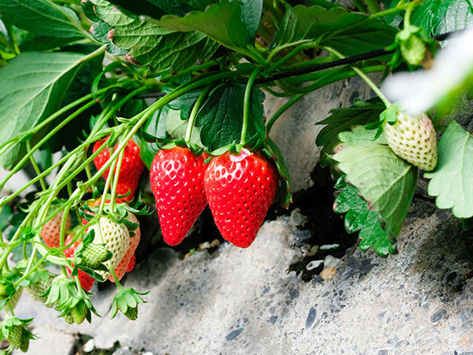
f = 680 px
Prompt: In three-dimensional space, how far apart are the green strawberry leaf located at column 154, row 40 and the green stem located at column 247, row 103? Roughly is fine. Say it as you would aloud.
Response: Fifty-six millimetres

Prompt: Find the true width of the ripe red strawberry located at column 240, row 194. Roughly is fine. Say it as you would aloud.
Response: Thirty-three millimetres

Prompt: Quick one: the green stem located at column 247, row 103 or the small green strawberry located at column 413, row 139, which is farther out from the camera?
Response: The green stem

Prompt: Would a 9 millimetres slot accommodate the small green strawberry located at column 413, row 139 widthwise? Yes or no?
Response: No

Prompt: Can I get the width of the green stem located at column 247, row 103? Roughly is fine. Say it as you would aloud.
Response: Three millimetres

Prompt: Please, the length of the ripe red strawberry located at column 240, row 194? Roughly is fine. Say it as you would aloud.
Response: Forty-seven millimetres

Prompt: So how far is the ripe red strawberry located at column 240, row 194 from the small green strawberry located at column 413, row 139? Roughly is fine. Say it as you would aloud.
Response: Eighty-one millimetres

